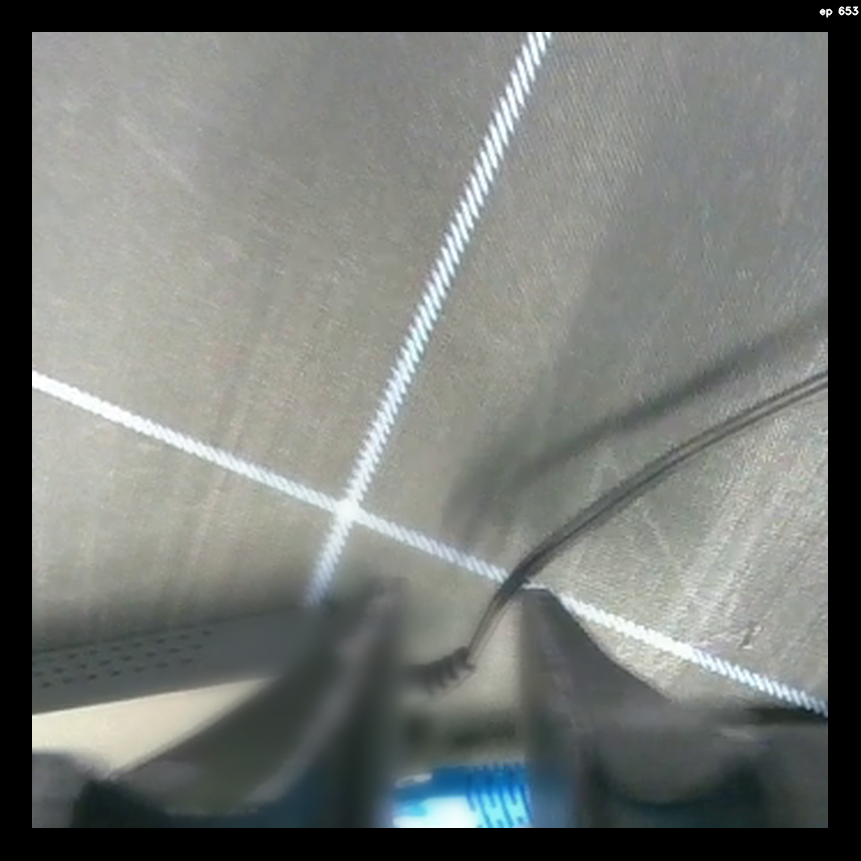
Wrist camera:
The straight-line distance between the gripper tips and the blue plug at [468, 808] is 1.8 inches.
